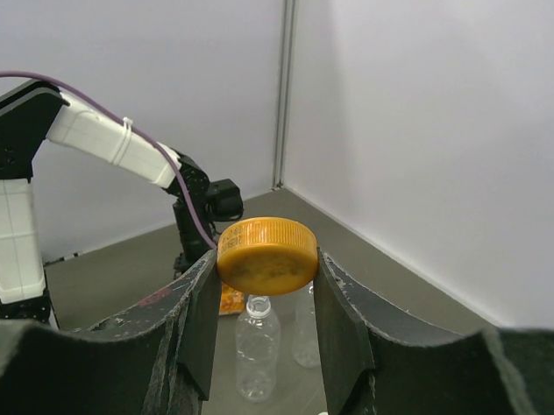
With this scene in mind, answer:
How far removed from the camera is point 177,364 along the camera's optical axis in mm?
67

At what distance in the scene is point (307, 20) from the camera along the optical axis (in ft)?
2.99

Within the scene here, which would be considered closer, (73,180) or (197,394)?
(197,394)

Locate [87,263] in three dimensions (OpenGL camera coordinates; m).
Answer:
(-0.434, -0.127, -0.780)

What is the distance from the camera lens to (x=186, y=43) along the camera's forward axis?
0.81 m

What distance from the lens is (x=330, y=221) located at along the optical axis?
99.1cm

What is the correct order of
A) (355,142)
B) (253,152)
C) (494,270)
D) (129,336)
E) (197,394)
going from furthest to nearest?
(253,152)
(355,142)
(494,270)
(197,394)
(129,336)

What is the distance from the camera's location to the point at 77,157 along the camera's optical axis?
0.78 meters

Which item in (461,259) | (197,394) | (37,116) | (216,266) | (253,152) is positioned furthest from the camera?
(253,152)

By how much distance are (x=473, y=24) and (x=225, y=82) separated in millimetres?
581

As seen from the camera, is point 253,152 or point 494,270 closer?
point 494,270

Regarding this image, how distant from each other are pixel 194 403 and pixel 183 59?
87.3 cm

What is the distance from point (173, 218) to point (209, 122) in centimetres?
30.3

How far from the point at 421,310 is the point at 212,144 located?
685mm

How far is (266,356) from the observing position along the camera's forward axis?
47.7cm

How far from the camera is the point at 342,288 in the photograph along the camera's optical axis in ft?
0.33

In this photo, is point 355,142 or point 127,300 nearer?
point 127,300

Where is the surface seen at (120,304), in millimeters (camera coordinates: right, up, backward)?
(-314, -195, -685)

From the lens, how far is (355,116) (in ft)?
2.89

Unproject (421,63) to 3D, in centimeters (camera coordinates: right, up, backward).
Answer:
(29.9, 29.9, -70.9)

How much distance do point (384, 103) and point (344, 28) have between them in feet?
0.69

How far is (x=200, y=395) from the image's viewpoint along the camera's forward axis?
88 mm

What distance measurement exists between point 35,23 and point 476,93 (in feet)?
2.73
